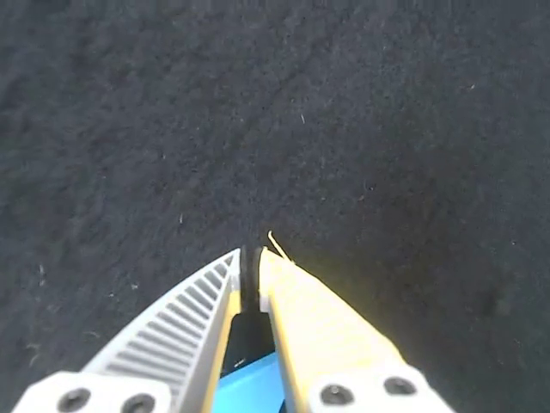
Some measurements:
does the point at (153, 160) sit further than 20 cm away from the lens
(yes/no)
no
If I'm looking through this camera, how far away is the light blue triangle located at (250, 388) (cm)?
13.6 cm
Say the depth of the point at (249, 127). [cm]
14.1 cm
